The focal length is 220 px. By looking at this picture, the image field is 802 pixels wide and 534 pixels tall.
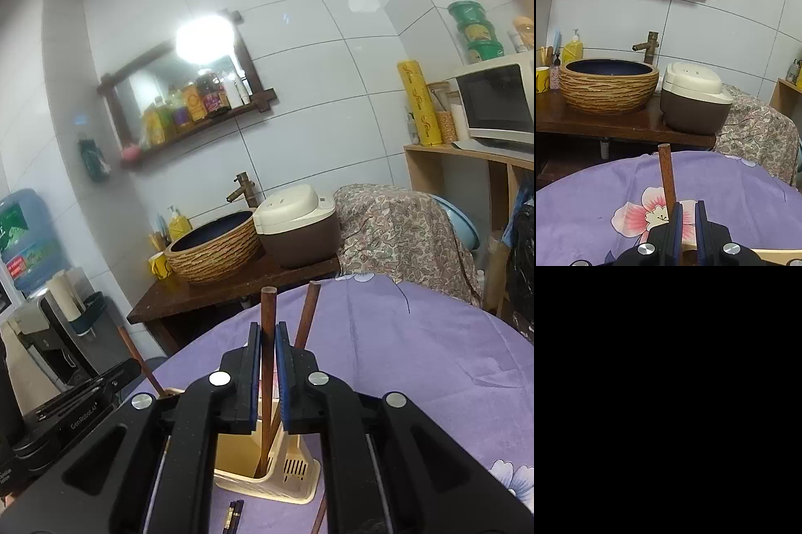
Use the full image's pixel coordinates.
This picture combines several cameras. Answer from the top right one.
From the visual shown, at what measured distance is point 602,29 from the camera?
2.989 feet

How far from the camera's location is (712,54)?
3.385 ft

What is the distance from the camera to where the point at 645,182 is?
1.389 feet

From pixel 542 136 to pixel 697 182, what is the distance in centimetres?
68.2

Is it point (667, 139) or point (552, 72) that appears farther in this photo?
point (552, 72)

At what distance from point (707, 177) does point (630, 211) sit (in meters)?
0.19

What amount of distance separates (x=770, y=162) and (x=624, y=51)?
2.711 ft

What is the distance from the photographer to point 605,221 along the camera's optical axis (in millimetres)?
322

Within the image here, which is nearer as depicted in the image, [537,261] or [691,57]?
[537,261]

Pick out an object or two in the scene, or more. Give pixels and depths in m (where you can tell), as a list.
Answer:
- wooden utensil (666, 181)
- basin (610, 83): 0.619 m
- purple flowered tablecloth (566, 233): 0.283 m

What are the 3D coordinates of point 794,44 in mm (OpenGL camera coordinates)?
(716, 539, -1022)

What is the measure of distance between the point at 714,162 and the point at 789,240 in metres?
0.25

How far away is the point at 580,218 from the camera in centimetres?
31.6

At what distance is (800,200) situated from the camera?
17.22 inches

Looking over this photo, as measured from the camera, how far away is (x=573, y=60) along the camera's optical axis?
34.77 inches

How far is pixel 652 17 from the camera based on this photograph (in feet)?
3.00

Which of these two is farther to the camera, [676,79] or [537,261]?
[676,79]

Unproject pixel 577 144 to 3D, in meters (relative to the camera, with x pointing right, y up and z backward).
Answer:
(-0.454, -0.051, -0.991)
